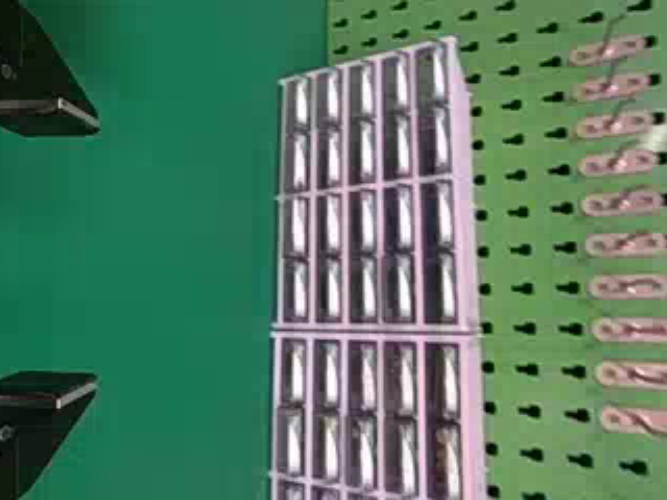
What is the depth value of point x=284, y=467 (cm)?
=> roughly 50.6cm
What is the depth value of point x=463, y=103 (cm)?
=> roughly 59.0cm
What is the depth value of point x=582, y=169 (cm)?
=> roughly 58.3cm
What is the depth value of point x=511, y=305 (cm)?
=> roughly 58.8cm
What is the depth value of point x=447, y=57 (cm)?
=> roughly 50.9cm
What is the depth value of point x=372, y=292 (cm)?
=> roughly 49.9cm
